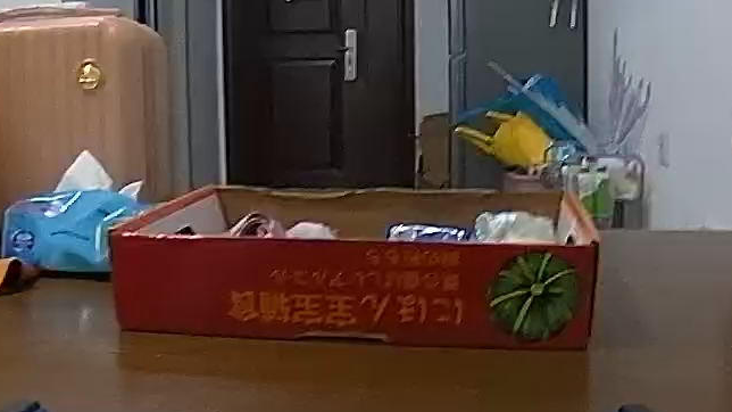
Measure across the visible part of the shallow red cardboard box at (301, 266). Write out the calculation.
Real span ≈ 31.8 cm
Endpoints: (111, 263), (596, 271)
Span in the image = sqrt((596 - 111)^2 + (271 - 263)^2) = 485 px
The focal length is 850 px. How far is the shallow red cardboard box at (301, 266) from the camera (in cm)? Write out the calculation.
Depth = focal length * real span / span in the image = 850 * 31.8 / 485 = 55.7 cm
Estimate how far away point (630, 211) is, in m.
2.292
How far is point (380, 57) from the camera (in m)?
4.988
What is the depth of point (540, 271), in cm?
51.0
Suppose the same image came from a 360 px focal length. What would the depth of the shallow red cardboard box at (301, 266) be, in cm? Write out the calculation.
Depth = focal length * real span / span in the image = 360 * 31.8 / 485 = 23.6 cm
